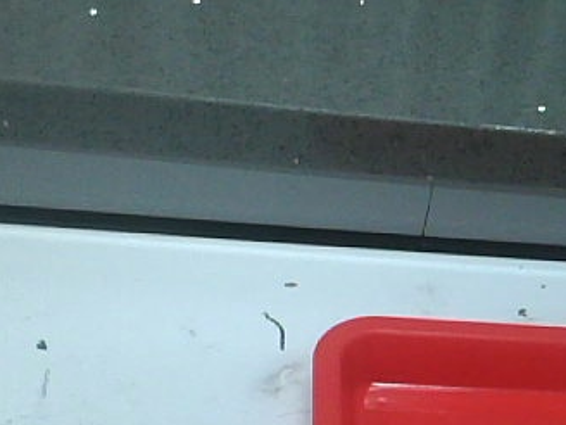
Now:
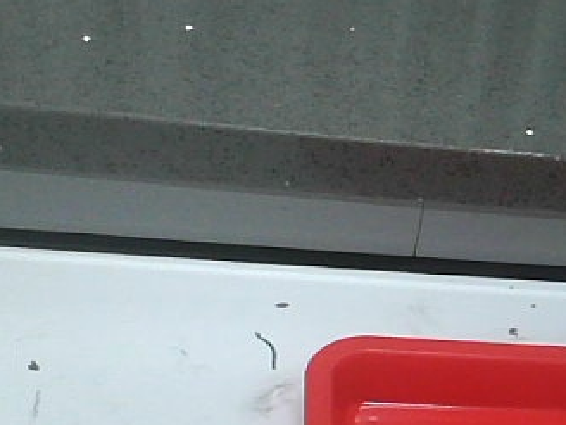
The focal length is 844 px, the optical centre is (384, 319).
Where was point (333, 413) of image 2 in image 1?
[342, 396]
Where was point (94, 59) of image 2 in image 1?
[100, 33]
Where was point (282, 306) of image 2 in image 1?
[290, 286]
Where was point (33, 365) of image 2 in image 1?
[42, 344]
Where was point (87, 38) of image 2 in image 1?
[93, 12]
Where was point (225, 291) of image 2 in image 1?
[233, 269]
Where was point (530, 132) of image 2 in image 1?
[542, 108]
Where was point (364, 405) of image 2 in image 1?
[373, 386]
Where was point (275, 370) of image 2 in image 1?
[283, 351]
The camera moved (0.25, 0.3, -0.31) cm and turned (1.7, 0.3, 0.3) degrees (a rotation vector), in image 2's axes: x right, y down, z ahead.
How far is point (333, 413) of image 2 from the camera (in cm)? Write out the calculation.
In image 1: (342, 396)
Lens distortion: small
Without the rotation = (342, 396) rotated by (-1.7, -0.3, -0.3) degrees = (338, 422)
Parallax in y = 422 - 413 = 9 px, too small to triangulate
Depth by eye ≈ 42.8 cm
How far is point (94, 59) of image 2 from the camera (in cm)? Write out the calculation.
In image 1: (100, 33)
Lens distortion: small
Without the rotation = (100, 33) rotated by (-1.7, -0.3, -0.3) degrees = (96, 62)
Parallax in y = 62 - 59 = 3 px, too small to triangulate
Depth by eye ≈ 55.4 cm
